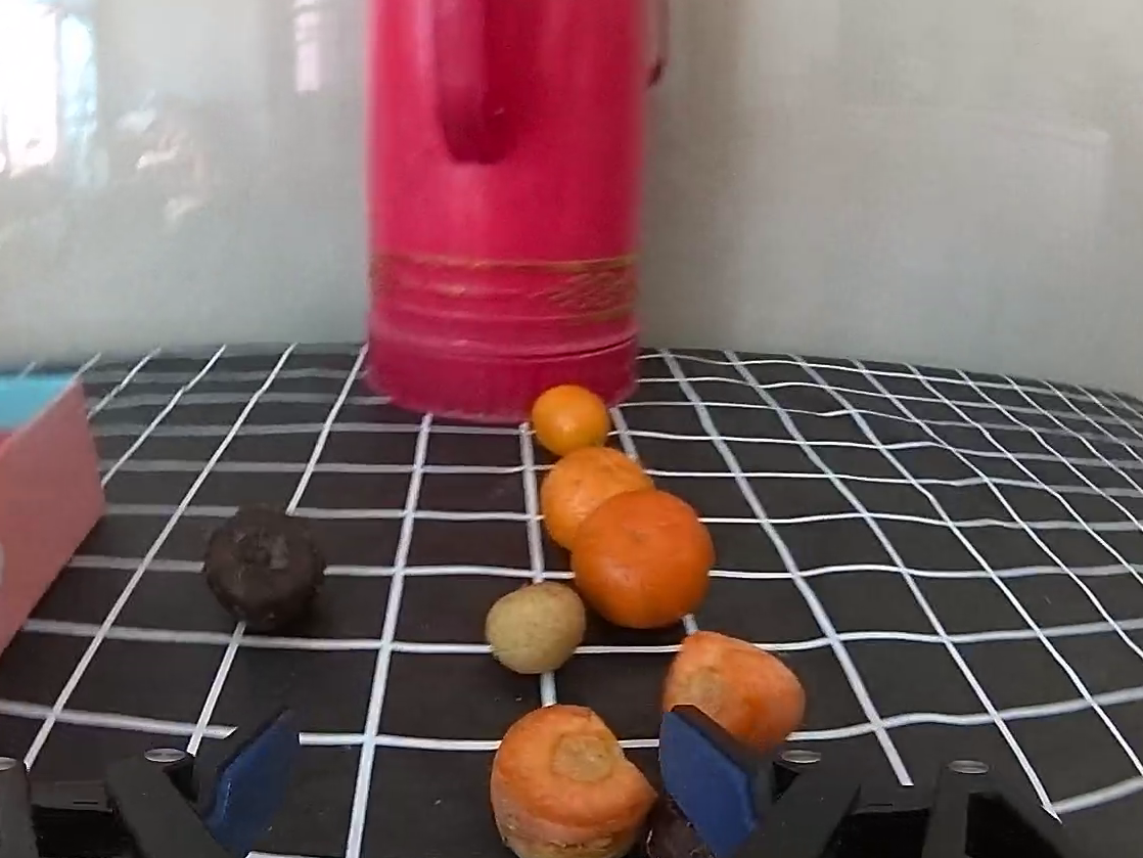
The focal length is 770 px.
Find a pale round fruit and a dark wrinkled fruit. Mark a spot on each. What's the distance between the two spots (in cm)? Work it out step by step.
Pale round fruit: pixel (534, 624), depth: about 19.9 cm
Dark wrinkled fruit: pixel (263, 565), depth: about 21.8 cm
Difference across the image: about 7.9 cm
Depth difference = 21.8 - 19.9 = 1.9 cm
Total distance = sqrt(difference across the image^2 + depth difference^2) = sqrt(7.9^2 + 1.9^2) = 8.1 cm
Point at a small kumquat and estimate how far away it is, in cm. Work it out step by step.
Position in the image: (569, 416)
Edges: (530, 429), (606, 408)
Apparent size = sqrt((606 - 530)^2 + (429 - 408)^2) = 79 px
True size: about 3.3 cm
Distance = focal length * true size / apparent size = 770 * 3.3 / 79 = 32.2 cm
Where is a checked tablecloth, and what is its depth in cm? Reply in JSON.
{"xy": [941, 544], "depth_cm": 26.8}
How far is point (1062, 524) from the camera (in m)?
0.284
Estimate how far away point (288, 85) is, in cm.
40.4
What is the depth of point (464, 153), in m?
0.291
